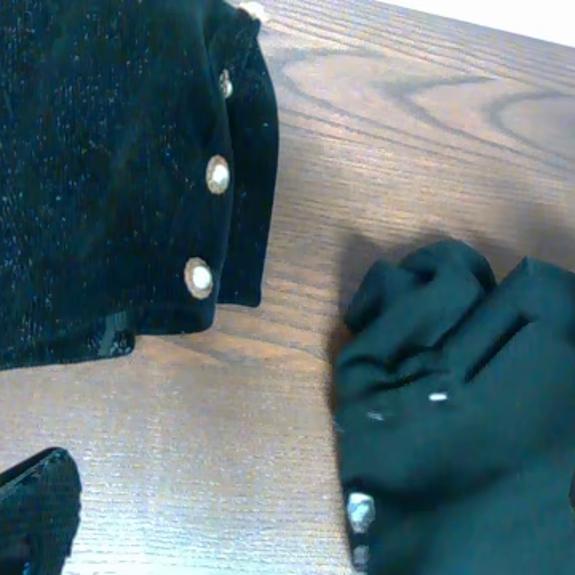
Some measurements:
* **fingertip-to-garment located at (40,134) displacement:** left 0.17 meters, up 0.02 meters, forward 0.25 meters
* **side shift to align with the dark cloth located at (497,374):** right 0.11 meters
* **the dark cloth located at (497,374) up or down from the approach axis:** down
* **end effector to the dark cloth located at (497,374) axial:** 0.18 meters
